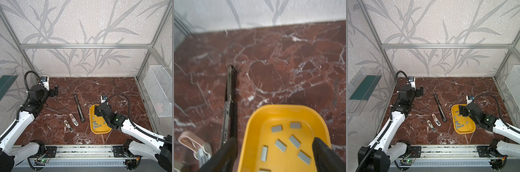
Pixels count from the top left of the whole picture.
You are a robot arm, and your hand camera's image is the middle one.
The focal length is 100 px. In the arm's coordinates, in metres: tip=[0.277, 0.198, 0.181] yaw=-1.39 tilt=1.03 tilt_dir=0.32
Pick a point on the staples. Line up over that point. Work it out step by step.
Staples: pixel (294, 141)
Spot straight below the gripper: (288, 146)
Offset right in the picture ≈ 0.016 m
Offset up in the picture ≈ 0.009 m
Picture right, in the arm's axes = (cos(yaw), sin(yaw)) = (cos(-1.39), sin(-1.39)) = (0.180, -0.984)
Picture up, in the arm's axes = (-sin(yaw), cos(yaw)) = (0.984, 0.180)
Move = offset right × picture right + offset up × picture up = 0.016 × (0.180, -0.984) + 0.009 × (0.984, 0.180) = (0.012, -0.014) m
Goal = tip + move = (0.277, 0.198) + (0.012, -0.014) = (0.289, 0.184) m
Length of the move = √(0.012² + (-0.014)²) = 0.018 m
Lined up before the move (within 0.02 m)? 0.018 < 0.02, so yes
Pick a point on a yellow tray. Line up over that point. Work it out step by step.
Yellow tray: pixel (252, 119)
Spot straight below the gripper: (288, 146)
Offset right in the picture ≈ -0.070 m
Offset up in the picture ≈ 0.050 m
Picture right, in the arm's axes = (cos(yaw), sin(yaw)) = (cos(-1.39), sin(-1.39)) = (0.180, -0.984)
Picture up, in the arm's axes = (-sin(yaw), cos(yaw)) = (0.984, 0.180)
Move = offset right × picture right + offset up × picture up = -0.070 × (0.180, -0.984) + 0.050 × (0.984, 0.180) = (0.037, 0.078) m
Goal = tip + move = (0.277, 0.198) + (0.037, 0.078) = (0.314, 0.276) m
Length of the move = √(0.037² + 0.078²) = 0.086 m
Lined up before the move (within 0.02 m)? 0.086 ≥ 0.02, so no
